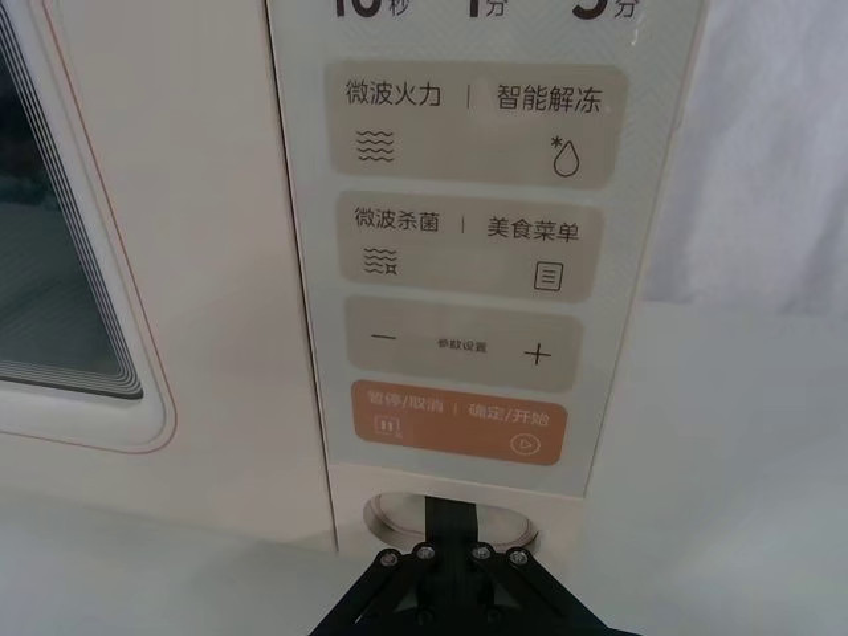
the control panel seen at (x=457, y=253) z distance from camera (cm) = 11.7
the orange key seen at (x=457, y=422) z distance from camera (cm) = 14.3
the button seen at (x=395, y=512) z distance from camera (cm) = 17.1
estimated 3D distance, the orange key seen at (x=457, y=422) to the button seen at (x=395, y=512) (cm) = 4.9
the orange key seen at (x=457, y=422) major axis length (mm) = 58
